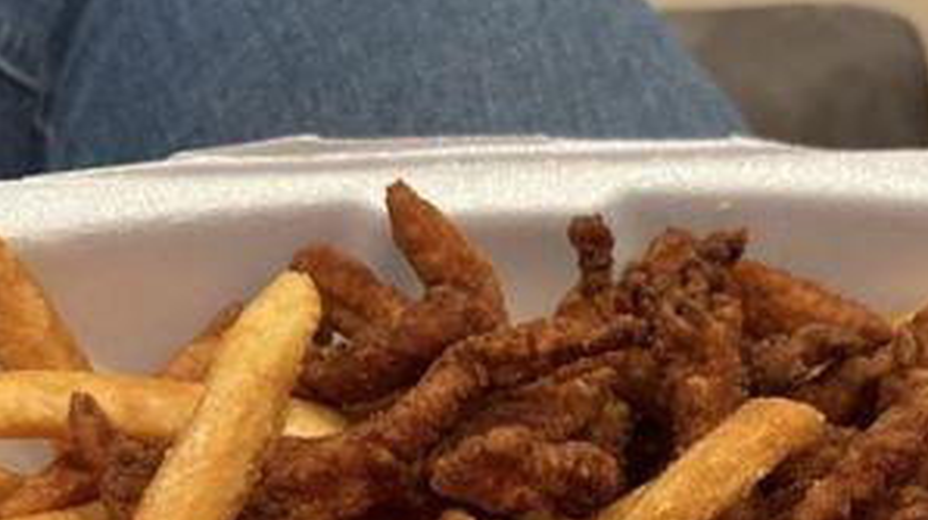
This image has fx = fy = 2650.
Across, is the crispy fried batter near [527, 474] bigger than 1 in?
nope
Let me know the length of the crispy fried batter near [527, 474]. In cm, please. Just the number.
3
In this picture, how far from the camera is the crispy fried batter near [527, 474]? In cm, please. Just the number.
44
